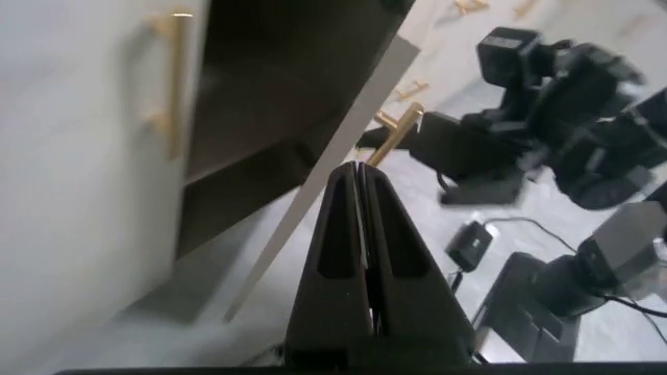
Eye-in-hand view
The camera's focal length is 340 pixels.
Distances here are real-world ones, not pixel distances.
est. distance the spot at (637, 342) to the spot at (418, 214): 99.7 cm
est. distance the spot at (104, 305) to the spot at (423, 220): 94.0 cm
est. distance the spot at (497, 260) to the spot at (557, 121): 107.3 cm
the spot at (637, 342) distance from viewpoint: 127.9 cm
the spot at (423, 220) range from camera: 118.8 cm
